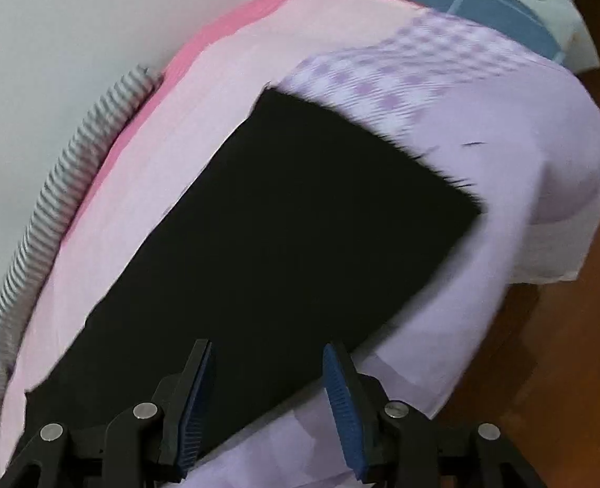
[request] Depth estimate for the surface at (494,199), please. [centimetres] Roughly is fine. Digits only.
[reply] 13
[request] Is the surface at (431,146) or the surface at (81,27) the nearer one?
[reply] surface at (431,146)
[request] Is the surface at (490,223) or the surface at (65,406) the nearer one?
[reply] surface at (490,223)
